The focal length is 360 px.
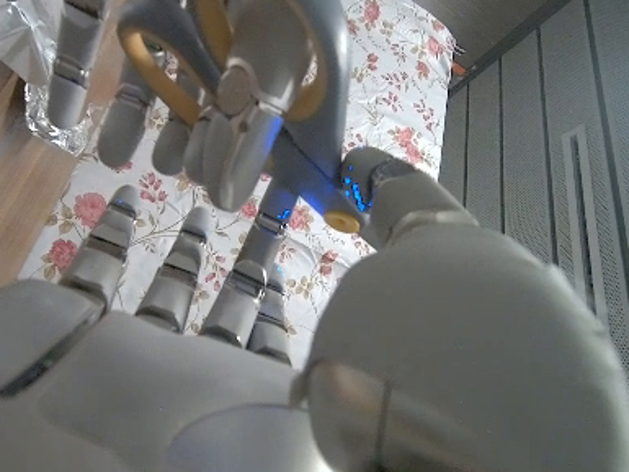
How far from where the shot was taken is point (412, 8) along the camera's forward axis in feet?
3.943

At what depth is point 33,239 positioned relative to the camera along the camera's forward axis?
0.516 m

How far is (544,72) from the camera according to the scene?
6.294 ft

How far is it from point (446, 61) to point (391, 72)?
9.10 inches

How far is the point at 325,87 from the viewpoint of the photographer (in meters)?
0.094

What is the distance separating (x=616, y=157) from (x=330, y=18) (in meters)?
1.764

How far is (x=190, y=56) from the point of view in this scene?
0.351 ft

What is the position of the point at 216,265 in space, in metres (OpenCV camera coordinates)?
(-0.202, 0.055, 0.714)

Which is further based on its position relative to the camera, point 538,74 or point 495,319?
point 538,74

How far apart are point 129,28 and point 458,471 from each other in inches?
5.01

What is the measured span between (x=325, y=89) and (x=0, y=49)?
0.320 meters

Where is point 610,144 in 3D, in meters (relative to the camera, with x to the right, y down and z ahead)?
(1.038, -0.300, 1.545)

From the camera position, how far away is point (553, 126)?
1760 millimetres

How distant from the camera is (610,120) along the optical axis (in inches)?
62.39

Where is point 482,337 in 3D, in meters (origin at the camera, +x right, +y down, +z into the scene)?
(0.020, 0.012, 0.049)

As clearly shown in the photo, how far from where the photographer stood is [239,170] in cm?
9.8

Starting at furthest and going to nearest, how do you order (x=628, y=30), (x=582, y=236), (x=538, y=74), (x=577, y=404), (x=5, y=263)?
(x=538, y=74)
(x=628, y=30)
(x=582, y=236)
(x=5, y=263)
(x=577, y=404)

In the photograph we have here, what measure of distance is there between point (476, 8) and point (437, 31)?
40.84 inches

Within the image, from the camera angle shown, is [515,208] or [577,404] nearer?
[577,404]

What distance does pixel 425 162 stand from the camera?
1.084m

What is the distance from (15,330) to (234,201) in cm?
6.1

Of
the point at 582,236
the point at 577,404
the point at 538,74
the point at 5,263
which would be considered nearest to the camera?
the point at 577,404

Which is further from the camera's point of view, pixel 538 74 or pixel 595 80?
pixel 538 74
